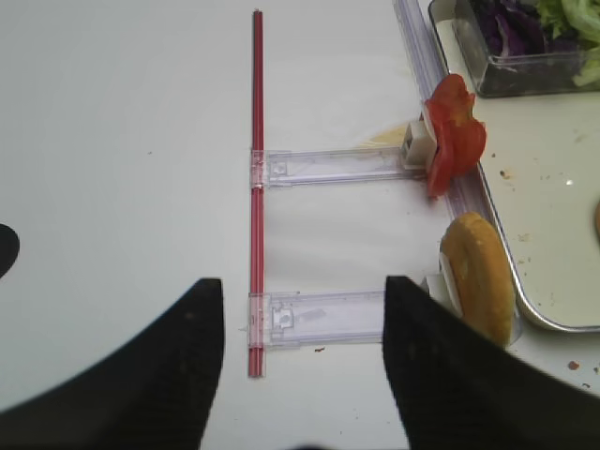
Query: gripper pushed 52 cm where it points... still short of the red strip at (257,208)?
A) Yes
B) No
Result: B) No
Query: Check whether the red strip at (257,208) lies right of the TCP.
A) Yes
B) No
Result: B) No
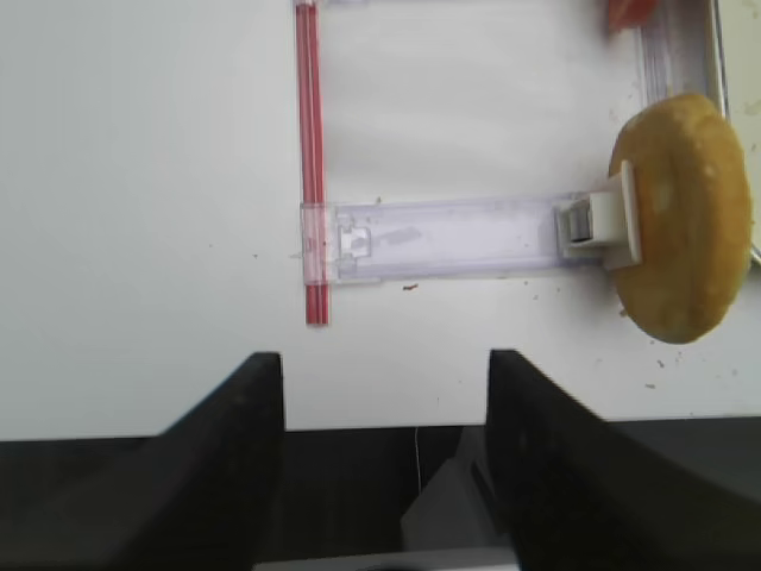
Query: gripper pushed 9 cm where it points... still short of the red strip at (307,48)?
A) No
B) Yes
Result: B) Yes
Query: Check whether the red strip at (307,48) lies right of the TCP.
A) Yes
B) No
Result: B) No
